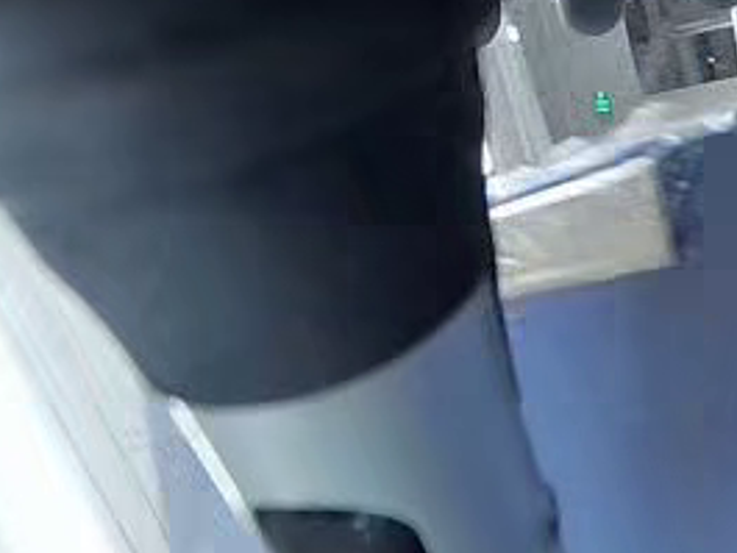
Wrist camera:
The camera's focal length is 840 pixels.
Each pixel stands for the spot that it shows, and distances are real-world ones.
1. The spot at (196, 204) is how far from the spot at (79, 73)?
1.6 cm
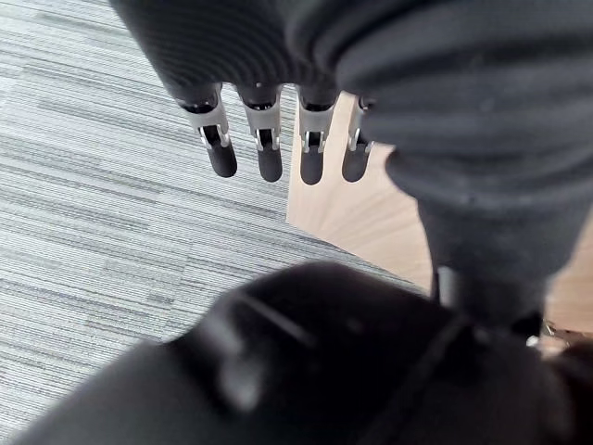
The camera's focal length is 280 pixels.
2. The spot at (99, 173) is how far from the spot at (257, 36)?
68.0 cm
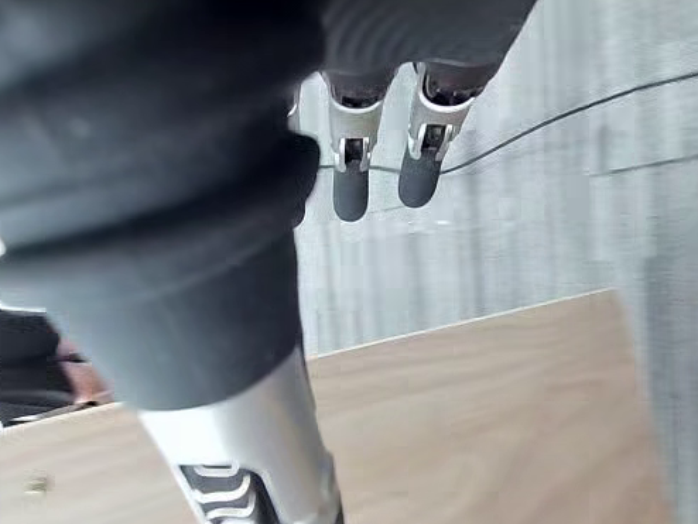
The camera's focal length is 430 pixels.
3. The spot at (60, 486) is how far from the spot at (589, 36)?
81.7 cm
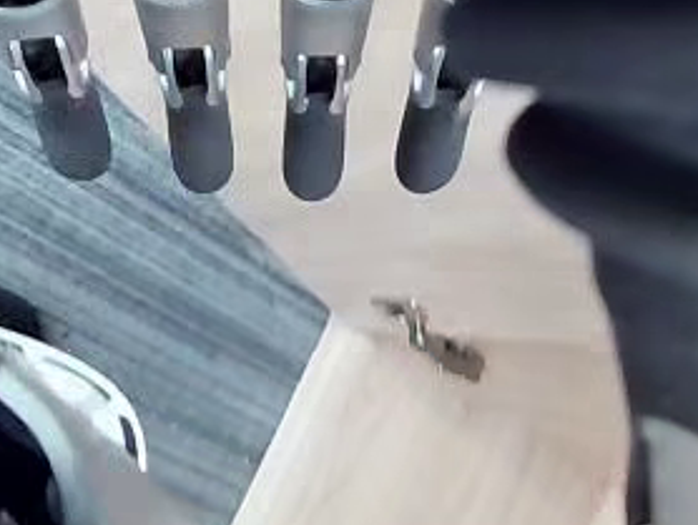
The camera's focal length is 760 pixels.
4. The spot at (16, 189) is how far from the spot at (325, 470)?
35.1 cm
